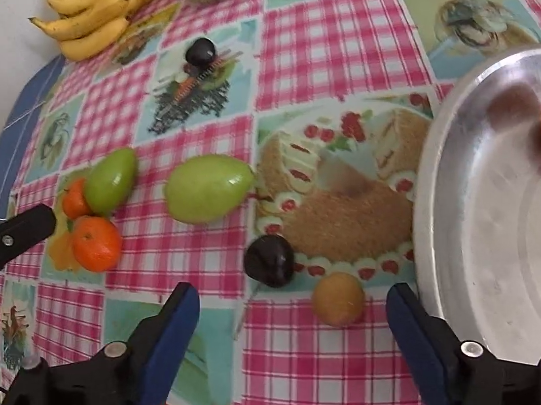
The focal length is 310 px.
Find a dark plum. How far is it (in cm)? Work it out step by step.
Position in the image: (268, 259)
Edge pixels: (268, 234), (268, 286)
Apparent size = 286 − 234 = 52 px
True size ≈ 2.7 cm
Depth = focal length × true size ÷ apparent size = 310 × 2.7 ÷ 52 = 16.1 cm
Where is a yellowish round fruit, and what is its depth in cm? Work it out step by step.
Position in the image: (337, 298)
Edge pixels: (311, 300), (365, 300)
Apparent size = 365 − 311 = 54 px
True size ≈ 2.5 cm
Depth = focal length × true size ÷ apparent size = 310 × 2.5 ÷ 54 = 14.4 cm
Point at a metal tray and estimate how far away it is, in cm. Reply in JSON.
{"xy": [460, 264], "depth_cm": 13.3}
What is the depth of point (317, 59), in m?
0.215
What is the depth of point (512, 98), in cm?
14.2
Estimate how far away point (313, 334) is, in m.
0.151
